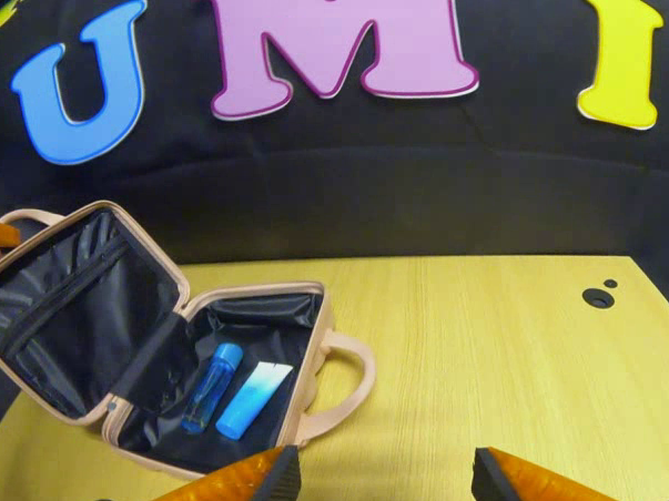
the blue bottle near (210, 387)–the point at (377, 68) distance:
507 millimeters
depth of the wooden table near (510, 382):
354 millimeters
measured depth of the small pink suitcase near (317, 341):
400 millimeters
